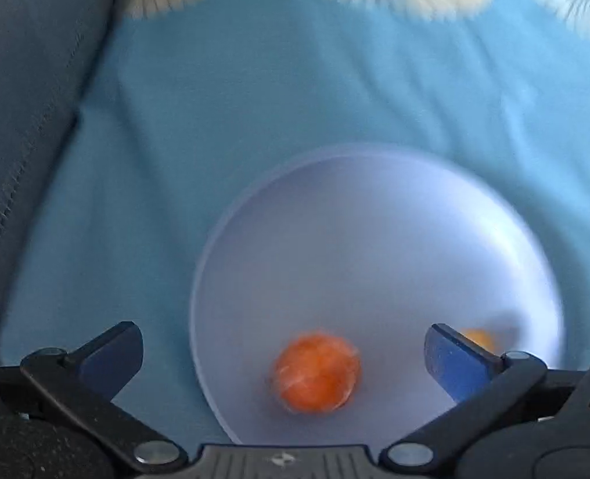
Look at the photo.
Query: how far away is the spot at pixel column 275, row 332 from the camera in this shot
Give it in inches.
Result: roughly 8.5 inches
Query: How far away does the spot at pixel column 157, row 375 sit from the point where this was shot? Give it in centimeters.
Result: roughly 20.6 centimeters
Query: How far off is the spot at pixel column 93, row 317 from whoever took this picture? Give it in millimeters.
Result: roughly 218 millimeters
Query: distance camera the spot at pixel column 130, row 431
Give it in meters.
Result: roughly 0.066 meters
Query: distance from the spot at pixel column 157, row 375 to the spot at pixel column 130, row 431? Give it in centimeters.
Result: roughly 15.0 centimeters
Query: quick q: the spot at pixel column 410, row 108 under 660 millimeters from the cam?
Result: yes
